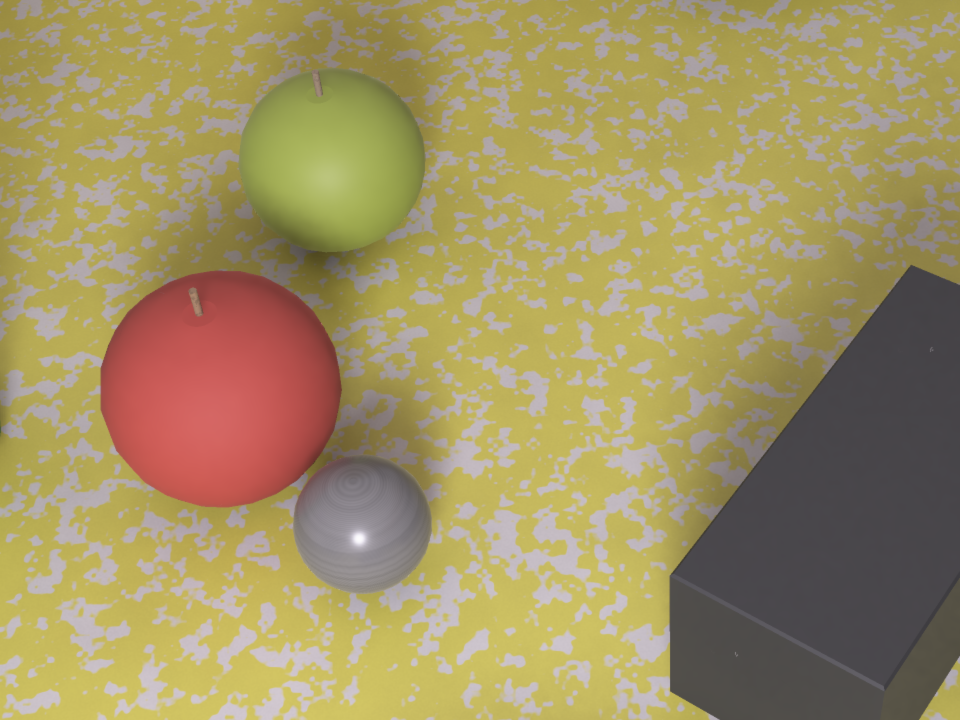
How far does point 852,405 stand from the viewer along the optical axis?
509 mm

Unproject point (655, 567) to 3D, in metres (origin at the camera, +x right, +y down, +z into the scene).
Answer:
(0.055, 0.065, 0.552)

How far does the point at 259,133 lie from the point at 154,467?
0.14 meters

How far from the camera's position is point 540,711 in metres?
0.52

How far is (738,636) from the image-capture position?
0.47 metres

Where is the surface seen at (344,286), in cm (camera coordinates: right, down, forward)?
(-4.9, -2.7, 64.4)

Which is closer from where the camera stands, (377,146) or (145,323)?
(145,323)

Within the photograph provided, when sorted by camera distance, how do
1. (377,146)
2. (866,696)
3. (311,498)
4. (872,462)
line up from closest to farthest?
1. (866,696)
2. (872,462)
3. (311,498)
4. (377,146)

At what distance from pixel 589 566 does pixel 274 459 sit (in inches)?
4.08

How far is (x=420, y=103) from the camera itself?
70.8cm

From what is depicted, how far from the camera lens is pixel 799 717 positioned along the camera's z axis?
1.587ft

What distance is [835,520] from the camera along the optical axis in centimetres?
48.3

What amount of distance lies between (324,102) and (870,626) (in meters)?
0.27

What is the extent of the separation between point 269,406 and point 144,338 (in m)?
0.04

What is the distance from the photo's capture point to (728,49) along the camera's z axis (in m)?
0.71

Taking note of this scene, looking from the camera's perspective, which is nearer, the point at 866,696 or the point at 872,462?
the point at 866,696

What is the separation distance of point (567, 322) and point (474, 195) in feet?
0.25

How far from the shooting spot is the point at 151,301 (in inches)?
21.79

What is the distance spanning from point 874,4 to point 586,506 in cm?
27.9

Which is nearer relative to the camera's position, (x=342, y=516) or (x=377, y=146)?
(x=342, y=516)

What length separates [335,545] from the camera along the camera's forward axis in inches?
20.69

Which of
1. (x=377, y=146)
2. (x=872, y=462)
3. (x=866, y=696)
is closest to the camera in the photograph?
(x=866, y=696)

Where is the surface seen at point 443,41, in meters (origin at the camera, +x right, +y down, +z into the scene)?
(-0.015, -0.132, 0.733)
